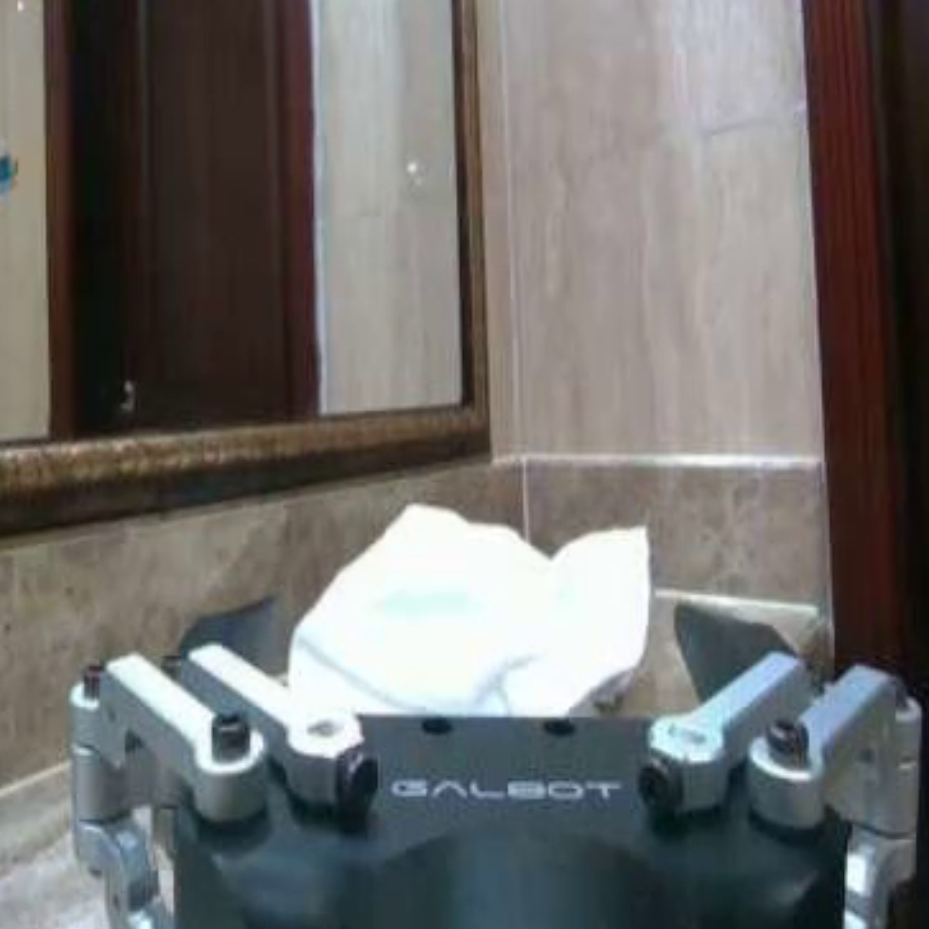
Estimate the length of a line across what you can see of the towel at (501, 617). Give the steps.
True size ≈ 25.1 cm
Edges: (317, 602), (648, 630)
Apparent size = √((648 − 317)² + (630 − 602)²) = 332 px
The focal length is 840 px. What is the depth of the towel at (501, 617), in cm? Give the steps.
Distance from the camera = focal length × true size / apparent size = 840 × 25.1 / 332 = 63.5 cm
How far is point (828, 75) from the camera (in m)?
0.883
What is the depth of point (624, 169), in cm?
105.3
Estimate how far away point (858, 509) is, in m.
0.857
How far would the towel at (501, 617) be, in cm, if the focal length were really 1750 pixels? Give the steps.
Distance from the camera = focal length × true size / apparent size = 1750 × 25.1 / 332 = 132.3 cm
